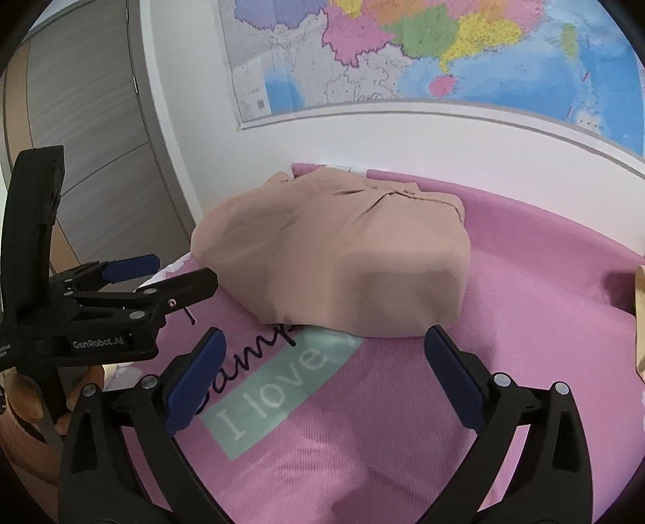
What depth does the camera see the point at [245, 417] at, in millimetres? 140
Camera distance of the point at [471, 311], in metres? 0.174
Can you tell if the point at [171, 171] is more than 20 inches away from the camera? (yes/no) Yes
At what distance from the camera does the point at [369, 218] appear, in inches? 7.8
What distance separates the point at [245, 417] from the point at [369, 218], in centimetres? 17.9
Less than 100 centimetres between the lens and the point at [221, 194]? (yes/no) Yes
